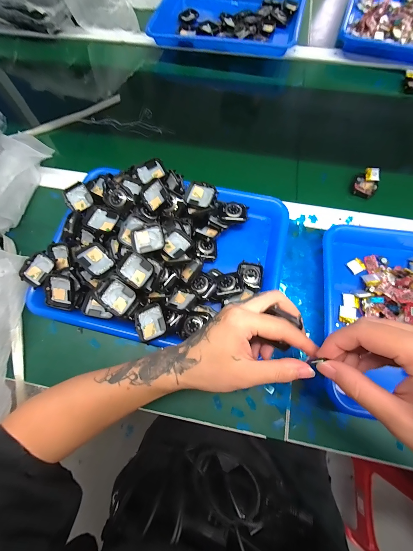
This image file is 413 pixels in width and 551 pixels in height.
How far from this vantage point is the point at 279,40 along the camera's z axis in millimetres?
498

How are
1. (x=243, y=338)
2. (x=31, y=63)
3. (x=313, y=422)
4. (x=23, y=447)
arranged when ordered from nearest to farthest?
(x=243, y=338) < (x=23, y=447) < (x=313, y=422) < (x=31, y=63)

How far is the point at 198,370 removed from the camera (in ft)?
0.659

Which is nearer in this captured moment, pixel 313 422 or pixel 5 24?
pixel 313 422

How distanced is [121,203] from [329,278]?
30.6cm

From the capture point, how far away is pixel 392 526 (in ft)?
2.344

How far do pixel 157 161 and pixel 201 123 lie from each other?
0.738m

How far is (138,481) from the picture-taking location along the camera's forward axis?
0.360m

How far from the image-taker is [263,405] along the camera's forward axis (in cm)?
28.4

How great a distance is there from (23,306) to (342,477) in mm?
1119

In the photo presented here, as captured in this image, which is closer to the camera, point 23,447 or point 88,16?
point 23,447

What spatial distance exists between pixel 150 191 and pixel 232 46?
0.423 m

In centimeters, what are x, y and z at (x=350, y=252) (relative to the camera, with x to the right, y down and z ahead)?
(21.9, -3.5, 34.0)

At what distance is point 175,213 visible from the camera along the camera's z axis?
32.0 cm

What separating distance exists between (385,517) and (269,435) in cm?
90.9

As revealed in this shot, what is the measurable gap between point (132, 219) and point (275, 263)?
0.672ft

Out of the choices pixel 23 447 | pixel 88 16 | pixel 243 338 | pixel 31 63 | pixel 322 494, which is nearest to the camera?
pixel 243 338

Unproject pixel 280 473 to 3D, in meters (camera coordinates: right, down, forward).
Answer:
(0.118, 0.315, 0.358)

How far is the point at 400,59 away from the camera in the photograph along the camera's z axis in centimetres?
47.5

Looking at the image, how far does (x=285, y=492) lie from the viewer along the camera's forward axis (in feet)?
1.124

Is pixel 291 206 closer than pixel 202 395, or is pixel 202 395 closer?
pixel 202 395

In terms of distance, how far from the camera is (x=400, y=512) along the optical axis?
2.329ft

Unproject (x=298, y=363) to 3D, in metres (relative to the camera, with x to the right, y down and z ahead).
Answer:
(0.079, 0.076, 0.193)
